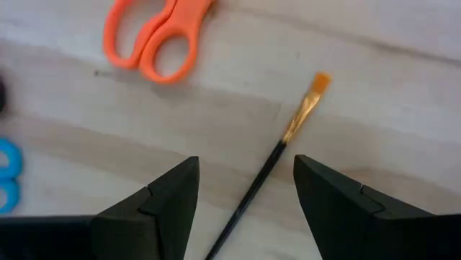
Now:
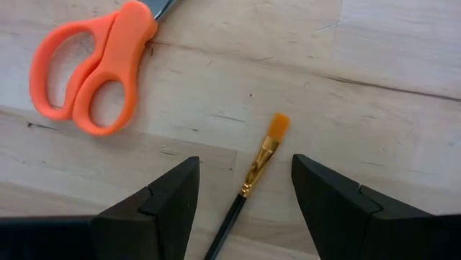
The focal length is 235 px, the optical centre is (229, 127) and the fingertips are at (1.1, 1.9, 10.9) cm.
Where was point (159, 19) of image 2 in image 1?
out of view
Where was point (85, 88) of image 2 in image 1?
[153, 40]
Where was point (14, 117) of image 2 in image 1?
[84, 64]
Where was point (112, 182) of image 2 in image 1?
[166, 126]
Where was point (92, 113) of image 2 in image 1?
[156, 64]
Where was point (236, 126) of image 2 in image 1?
[282, 82]
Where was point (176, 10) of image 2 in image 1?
out of view
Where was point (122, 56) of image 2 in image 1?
[190, 14]
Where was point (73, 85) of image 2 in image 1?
[142, 37]
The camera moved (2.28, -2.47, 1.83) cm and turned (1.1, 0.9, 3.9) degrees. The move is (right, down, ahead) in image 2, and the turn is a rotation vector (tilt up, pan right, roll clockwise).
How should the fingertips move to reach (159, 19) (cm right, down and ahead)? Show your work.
In image 1: out of view, so can't triangulate
Depth by eye: about 11.1 cm
Right of the camera = (x - centre x) * depth / focal length = (159 - 229) * 11.1 / 235 = -3.3 cm
Down from the camera = (y - centre y) * depth / focal length = (19 - 127) * 11.1 / 235 = -5.1 cm
From the fingertips = (right, down, depth) - fingertips = (-3.3, -5.1, 11.1) - (1.1, 1.9, 10.9) = (-4.4, -7.0, 0.2) cm
Between the fingers? no
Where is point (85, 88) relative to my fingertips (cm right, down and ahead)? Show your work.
In image 1: (153, 40)
Lens distortion: small
Without the rotation = (153, 40) rotated by (-1.1, -0.9, -3.9) degrees = (144, 50)
Shift in x = 144 - 85 = 59 px
Pixels from centre = 144 - 229 = -85 px
Depth = (focal length * move right - pixels from centre * move ahead) / shift = (235 * 2.28 - (-85) * 1.83) / 59 = (535.8 - (-155.55)) / 59 = 691.35 / 59 = 11.7 cm
Right of the camera = (x - centre x) * depth / focal length = (85 - 229) * 11.7 / 235 = -7.2 cm
Down from the camera = (y - centre y) * depth / focal length = (88 - 127) * 11.7 / 235 = -1.9 cm
From the fingertips = (right, down, depth) - fingertips = (-7.2, -1.9, 11.7) - (1.1, 1.9, 10.9) = (-8.3, -3.8, 0.8) cm
Between the fingers? no
